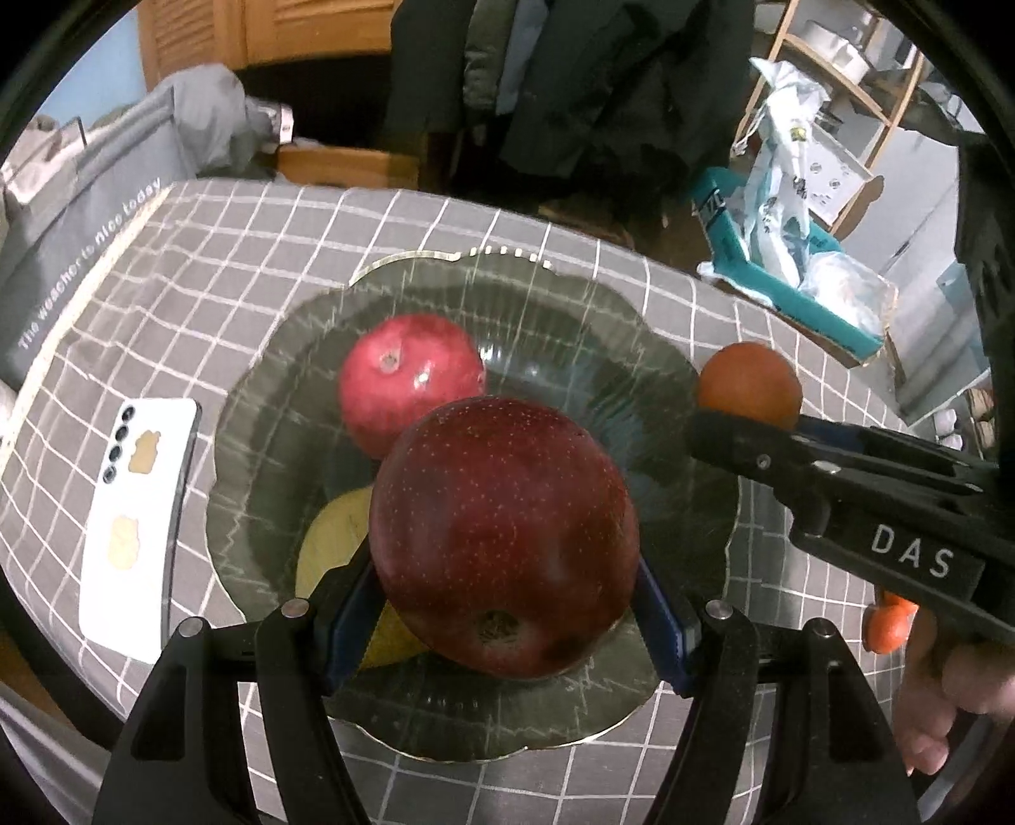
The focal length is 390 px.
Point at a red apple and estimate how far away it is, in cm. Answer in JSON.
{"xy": [408, 381], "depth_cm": 15.8}
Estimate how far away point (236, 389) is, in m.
0.154
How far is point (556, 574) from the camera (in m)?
0.070
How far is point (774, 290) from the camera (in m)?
0.380
